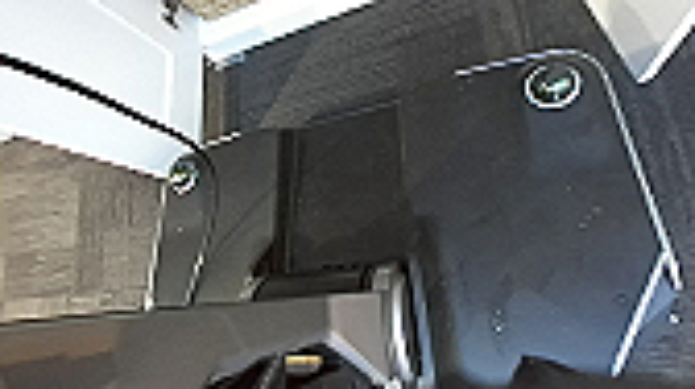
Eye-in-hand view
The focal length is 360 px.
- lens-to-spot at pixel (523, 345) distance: 34.9 centimeters
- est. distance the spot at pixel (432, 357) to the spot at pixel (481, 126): 26.9 centimeters
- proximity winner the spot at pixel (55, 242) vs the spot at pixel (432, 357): the spot at pixel (432, 357)
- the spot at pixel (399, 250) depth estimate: 45.3 centimeters
